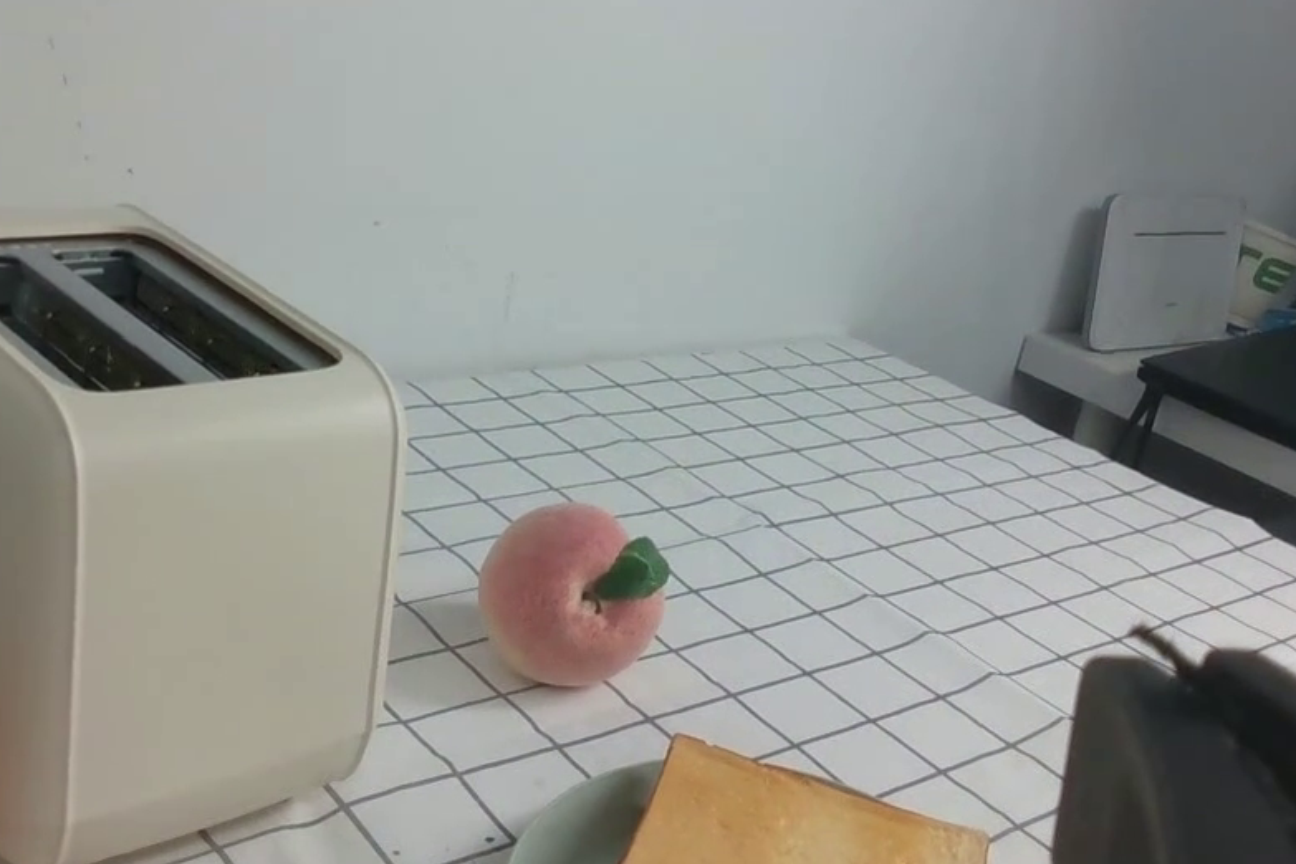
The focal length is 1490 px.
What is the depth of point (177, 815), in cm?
47.2
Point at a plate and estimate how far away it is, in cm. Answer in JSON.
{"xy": [573, 846], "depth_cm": 51.4}
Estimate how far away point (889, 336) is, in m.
1.24
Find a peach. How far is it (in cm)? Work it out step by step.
Pixel: (573, 576)
Opposite edges: (494, 545), (644, 648)
Size in pixels = √((644 - 494)² + (648 - 545)²) = 182 px
Actual size ≈ 7.6 cm
Depth = focal length · actual size / size in pixels = 1490 · 7.6 / 182 = 62.2 cm
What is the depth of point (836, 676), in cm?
68.5
